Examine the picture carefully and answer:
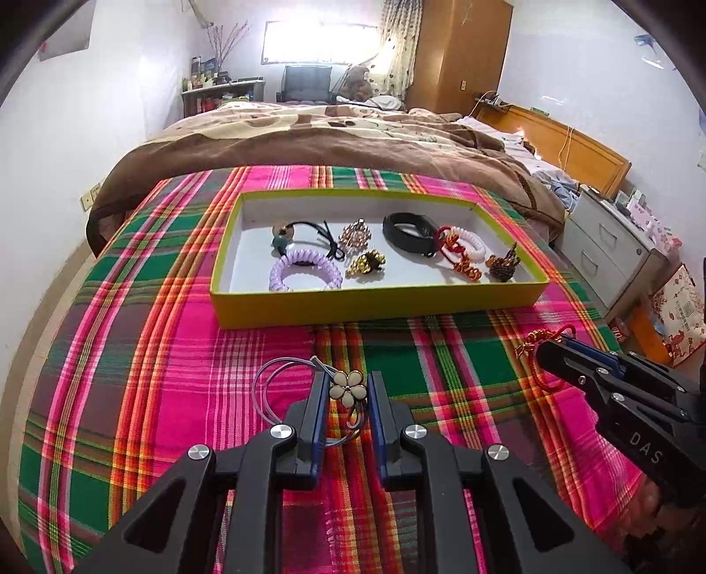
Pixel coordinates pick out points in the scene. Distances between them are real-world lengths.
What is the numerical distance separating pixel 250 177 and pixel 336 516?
40.3cm

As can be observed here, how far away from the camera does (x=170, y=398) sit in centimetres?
12.9

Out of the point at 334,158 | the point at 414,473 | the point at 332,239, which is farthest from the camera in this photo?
the point at 334,158

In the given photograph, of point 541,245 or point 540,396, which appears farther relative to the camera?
point 541,245

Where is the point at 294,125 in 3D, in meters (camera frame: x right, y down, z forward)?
(-0.204, -0.678, 0.821)

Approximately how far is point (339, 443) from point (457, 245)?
7.58 inches

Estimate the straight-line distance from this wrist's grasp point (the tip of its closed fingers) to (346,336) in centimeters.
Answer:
5.0

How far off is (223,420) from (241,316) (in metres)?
0.06

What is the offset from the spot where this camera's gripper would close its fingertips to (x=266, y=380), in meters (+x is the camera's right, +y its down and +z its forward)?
(-0.048, 0.007, 0.018)

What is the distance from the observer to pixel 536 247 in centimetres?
31.8

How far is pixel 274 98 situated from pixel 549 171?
2.49 meters

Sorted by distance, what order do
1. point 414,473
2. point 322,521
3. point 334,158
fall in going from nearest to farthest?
point 414,473, point 322,521, point 334,158

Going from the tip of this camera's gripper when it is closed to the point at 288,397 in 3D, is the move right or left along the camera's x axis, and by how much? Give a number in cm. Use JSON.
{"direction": "left", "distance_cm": 3.4}

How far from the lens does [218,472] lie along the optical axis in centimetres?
6.1

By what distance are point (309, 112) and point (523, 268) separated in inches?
51.53

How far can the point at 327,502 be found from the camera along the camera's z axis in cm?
10.7

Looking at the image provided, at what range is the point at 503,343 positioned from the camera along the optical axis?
0.19 meters

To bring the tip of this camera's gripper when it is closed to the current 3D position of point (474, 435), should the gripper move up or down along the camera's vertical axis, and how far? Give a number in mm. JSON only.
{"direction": "down", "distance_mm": 41}

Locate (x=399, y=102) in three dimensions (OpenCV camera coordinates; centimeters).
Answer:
(48.1, -199.0, 203.5)

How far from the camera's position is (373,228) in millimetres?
269

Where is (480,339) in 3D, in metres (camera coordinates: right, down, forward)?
(0.100, 0.023, 0.190)

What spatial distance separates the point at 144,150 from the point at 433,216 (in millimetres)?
831

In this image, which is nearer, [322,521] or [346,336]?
[322,521]

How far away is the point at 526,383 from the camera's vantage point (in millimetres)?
165

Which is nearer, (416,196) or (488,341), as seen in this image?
(488,341)

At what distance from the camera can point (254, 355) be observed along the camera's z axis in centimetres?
15.8

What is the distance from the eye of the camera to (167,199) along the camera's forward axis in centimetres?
28.0
